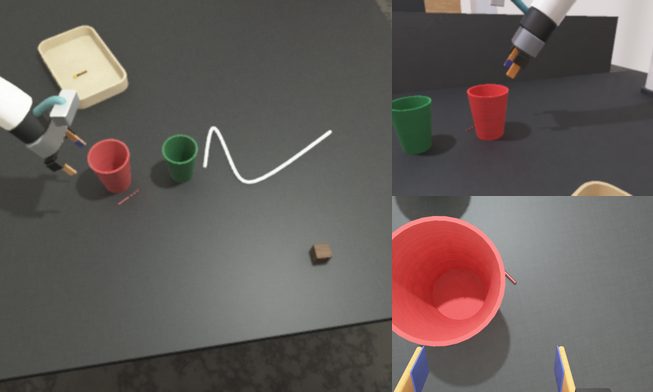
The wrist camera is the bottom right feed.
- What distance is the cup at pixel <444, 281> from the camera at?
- 9.8 inches
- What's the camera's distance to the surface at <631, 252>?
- 11.1 inches
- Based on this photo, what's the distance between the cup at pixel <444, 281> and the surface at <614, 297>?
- 7.3 inches
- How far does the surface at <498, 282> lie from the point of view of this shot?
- 6.6 inches
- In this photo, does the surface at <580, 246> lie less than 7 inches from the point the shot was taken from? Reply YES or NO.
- NO
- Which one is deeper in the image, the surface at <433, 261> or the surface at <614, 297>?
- the surface at <614, 297>
